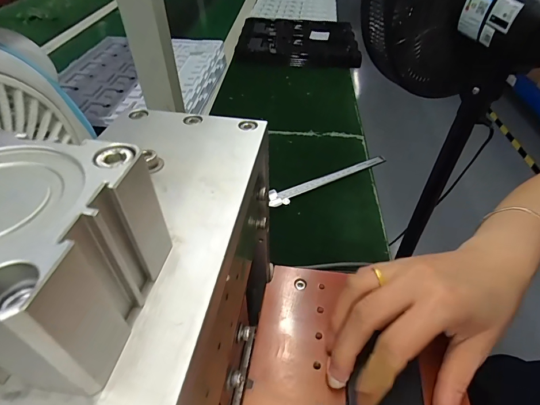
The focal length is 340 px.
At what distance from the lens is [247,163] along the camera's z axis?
158mm

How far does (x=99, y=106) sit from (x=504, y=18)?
644mm

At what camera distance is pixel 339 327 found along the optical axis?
21.7 cm

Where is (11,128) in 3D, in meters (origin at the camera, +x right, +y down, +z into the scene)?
(-0.224, -0.064, 0.315)

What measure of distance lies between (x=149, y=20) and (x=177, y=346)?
42.0cm

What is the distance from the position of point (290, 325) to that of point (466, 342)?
115 mm

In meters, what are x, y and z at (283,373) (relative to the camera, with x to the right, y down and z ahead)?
(0.009, 0.109, 0.217)

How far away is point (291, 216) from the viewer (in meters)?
0.47

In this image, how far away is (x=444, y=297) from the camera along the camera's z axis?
0.630 feet

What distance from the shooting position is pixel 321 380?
213 millimetres

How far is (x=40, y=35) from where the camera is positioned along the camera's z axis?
3.244ft

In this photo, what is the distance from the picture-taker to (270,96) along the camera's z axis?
721 millimetres

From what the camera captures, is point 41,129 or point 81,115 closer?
point 41,129

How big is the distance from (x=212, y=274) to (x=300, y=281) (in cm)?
16.3

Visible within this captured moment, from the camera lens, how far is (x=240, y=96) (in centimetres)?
72.2

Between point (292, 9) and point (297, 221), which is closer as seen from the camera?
point (297, 221)

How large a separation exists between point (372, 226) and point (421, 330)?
27.8 cm

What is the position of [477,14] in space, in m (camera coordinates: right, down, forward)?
(0.298, -0.269, 0.465)

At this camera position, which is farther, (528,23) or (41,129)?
(528,23)

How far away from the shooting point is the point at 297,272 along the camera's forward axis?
0.898 ft

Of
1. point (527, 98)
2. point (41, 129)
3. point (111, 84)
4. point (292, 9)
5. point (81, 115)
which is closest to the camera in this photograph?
point (41, 129)

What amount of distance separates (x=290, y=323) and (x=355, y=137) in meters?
0.44

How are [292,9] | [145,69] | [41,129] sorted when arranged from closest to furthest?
[41,129] → [145,69] → [292,9]
